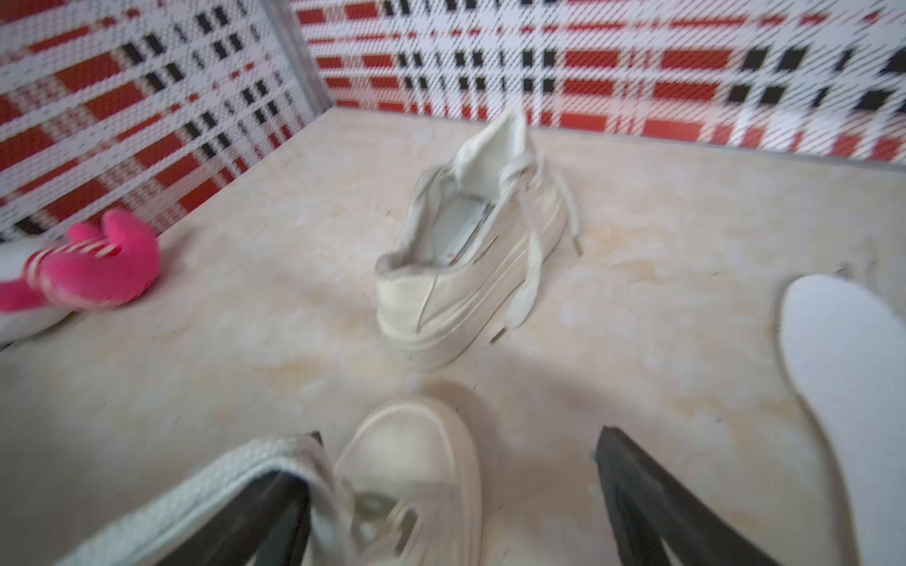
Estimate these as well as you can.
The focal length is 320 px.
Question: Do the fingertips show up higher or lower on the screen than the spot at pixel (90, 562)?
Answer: higher

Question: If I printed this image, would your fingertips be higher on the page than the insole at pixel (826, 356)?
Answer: no

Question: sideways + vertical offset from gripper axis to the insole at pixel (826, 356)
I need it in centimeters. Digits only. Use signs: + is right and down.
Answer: [24.3, 4.9]

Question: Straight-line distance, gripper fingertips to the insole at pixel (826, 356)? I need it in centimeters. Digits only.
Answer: 26.9

